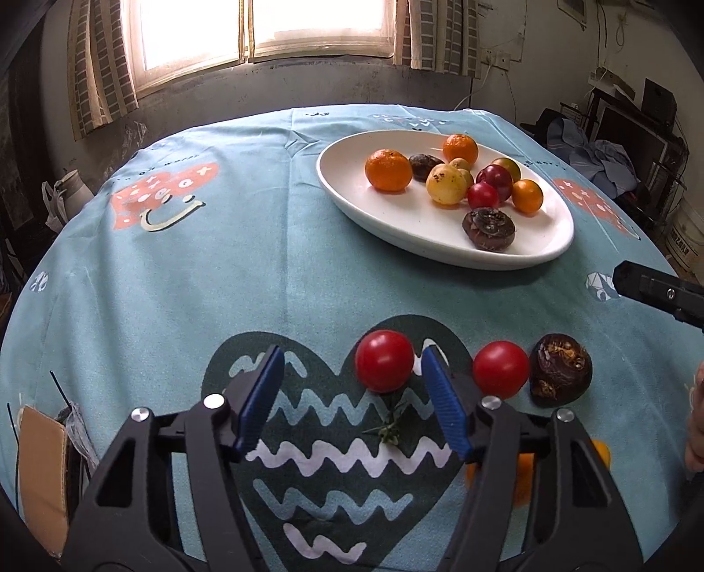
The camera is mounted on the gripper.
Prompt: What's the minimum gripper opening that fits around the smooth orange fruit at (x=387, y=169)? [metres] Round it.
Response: 0.04 m, roughly.

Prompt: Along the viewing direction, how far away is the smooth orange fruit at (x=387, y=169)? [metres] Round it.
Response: 0.22 m or so.

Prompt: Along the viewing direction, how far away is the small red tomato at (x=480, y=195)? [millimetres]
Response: That's 207 mm.

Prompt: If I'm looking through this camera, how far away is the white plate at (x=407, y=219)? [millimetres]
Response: It's roughly 214 mm from the lens.

